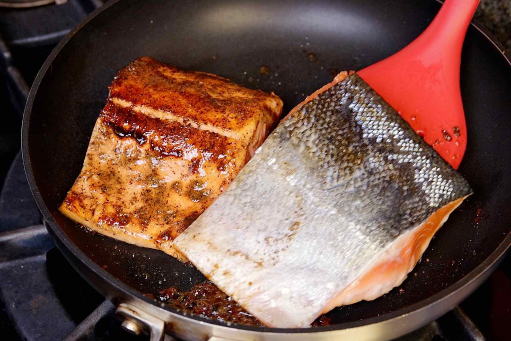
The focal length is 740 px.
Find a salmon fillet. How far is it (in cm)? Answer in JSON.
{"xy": [326, 208], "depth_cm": 37.0}
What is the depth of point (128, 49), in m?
0.46
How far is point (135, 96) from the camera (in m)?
0.41
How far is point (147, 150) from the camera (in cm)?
39.8
